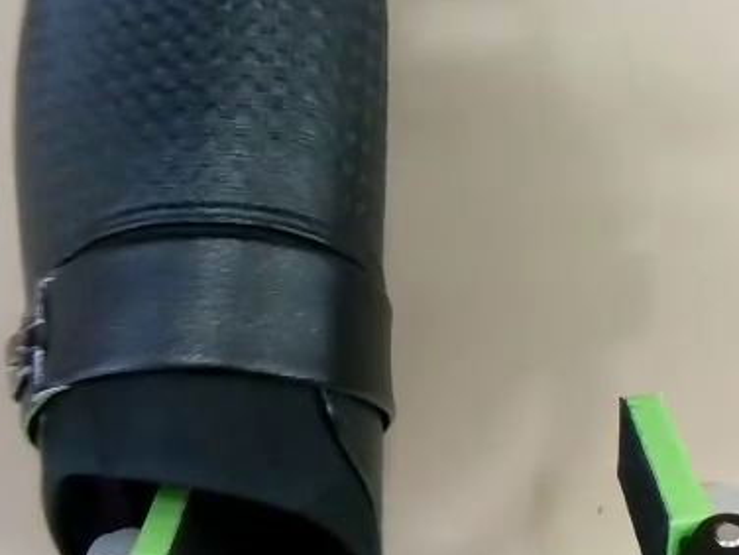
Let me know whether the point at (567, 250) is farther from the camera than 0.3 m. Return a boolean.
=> False
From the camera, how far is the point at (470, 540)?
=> 0.235 m.
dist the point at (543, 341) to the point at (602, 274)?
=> 0.027 m.
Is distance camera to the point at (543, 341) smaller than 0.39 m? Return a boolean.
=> True
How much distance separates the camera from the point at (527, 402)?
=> 0.217 m.
